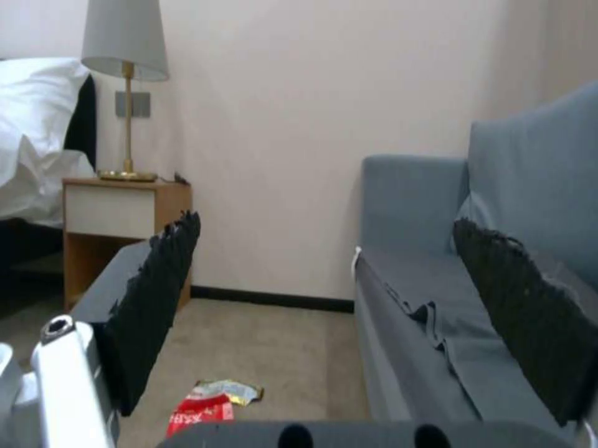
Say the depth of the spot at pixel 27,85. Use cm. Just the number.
128.6
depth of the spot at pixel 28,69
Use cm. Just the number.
132.9
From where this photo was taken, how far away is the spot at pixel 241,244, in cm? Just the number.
153.2
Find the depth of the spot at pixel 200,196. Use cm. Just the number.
153.3
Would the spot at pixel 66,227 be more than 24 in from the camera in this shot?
yes
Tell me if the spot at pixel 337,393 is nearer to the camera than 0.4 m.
no
